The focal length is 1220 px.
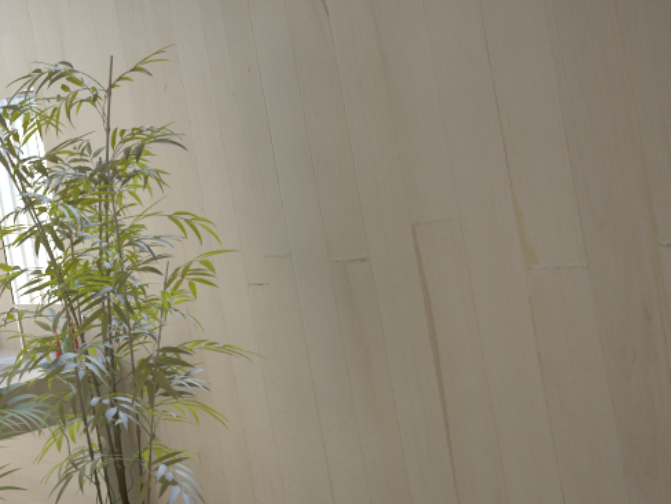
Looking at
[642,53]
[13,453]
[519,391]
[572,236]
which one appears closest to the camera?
[642,53]

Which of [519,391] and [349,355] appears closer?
[519,391]

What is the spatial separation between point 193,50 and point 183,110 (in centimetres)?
21

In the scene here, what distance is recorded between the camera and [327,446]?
11.2ft

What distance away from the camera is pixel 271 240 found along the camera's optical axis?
3.47 meters

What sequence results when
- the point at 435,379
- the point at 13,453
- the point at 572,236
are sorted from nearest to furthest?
1. the point at 572,236
2. the point at 435,379
3. the point at 13,453

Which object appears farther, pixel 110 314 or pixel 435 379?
pixel 110 314

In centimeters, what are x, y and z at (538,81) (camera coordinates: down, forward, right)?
(-35, 253, 42)

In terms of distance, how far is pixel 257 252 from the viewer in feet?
11.6

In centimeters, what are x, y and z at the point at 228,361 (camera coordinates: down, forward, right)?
(34, 380, -33)

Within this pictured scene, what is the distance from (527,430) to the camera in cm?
275

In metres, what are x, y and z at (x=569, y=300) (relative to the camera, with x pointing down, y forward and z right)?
(0.10, 2.57, 0.49)

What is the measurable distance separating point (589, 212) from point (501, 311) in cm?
37

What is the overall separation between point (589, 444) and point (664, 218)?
1.80 feet

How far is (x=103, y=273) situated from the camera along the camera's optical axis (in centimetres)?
329

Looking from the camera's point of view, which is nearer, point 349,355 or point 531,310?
point 531,310

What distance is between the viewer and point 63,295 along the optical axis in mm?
3112

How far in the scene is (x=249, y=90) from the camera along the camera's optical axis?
3.43m

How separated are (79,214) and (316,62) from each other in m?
0.72

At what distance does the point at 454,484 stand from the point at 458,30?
3.59 ft

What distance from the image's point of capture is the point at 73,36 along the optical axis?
4.32 metres

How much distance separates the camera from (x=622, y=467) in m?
2.54

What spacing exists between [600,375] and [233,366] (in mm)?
1523
